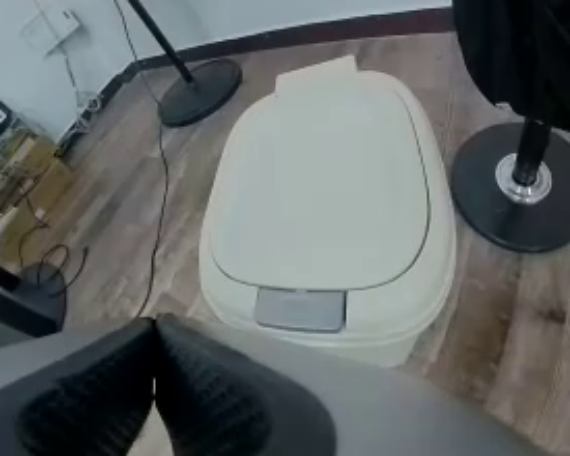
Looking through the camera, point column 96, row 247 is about 100.1 centimeters away.
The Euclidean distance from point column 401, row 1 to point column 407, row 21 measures 7.1 centimeters.
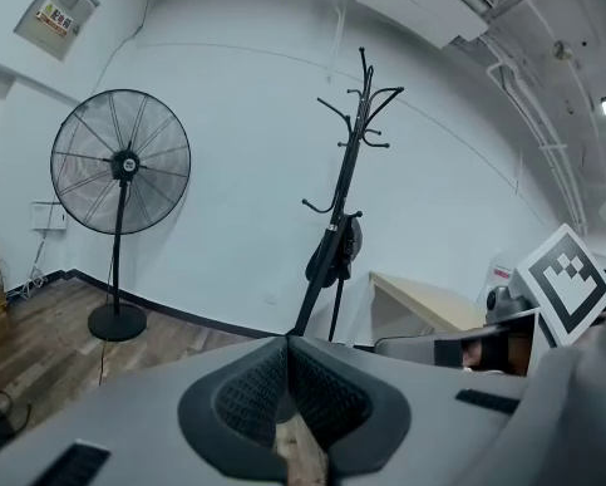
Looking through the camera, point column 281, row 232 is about 136.3 centimeters away.
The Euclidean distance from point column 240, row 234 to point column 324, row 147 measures 88.5 centimeters.
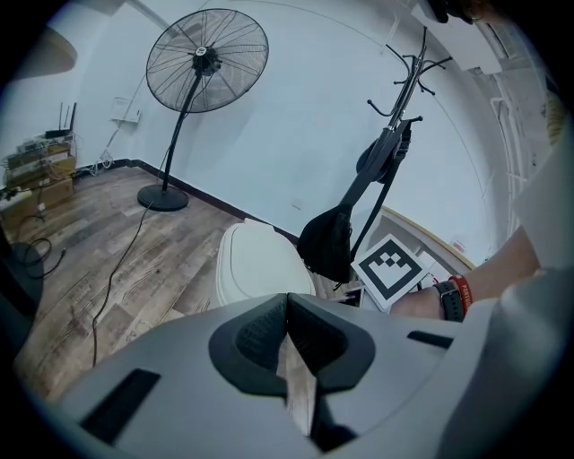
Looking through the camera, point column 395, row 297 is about 10.5 centimeters away.
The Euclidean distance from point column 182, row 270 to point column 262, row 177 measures 90.3 centimeters.
